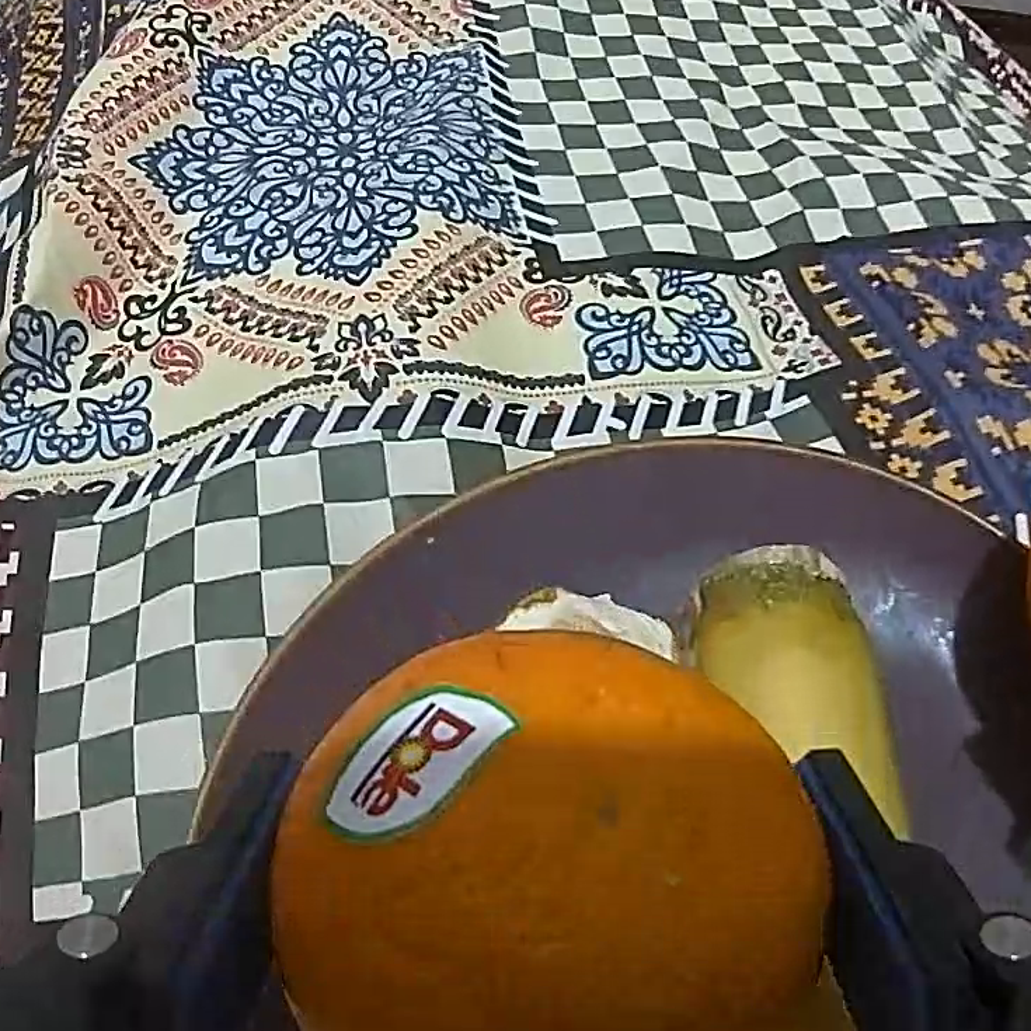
1. what is distance of the dark purple plate at (x=592, y=515) to the camera
Roughly is fine. If something is missing from the image, reply 'null'.
16cm
2. Actual length of the Dole sticker, please. Roughly is fine. If something is missing from the image, reply 'null'.
2cm
3. From where this photo was taken, how far away is the patchwork cloth at (x=327, y=173)? Roughly is fine. If something is missing from the image, reply 'null'.
25cm
